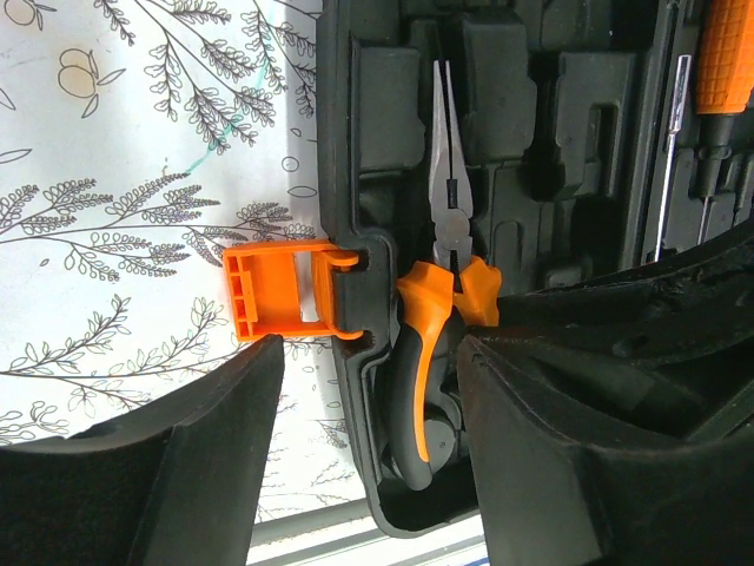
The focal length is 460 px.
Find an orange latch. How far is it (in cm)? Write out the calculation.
Position in the image: (283, 295)
Opposite edges: (291, 241), (293, 337)
Span in pixels = √((293 - 291)² + (337 - 241)²) = 96 px
Real span ≈ 3.7 cm
Depth = focal length · real span / span in pixels = 460 · 3.7 / 96 = 17.7 cm
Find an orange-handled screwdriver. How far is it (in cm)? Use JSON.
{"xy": [721, 59], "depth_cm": 21.8}
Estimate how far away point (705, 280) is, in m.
0.130
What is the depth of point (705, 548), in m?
0.044
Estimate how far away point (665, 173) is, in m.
0.226
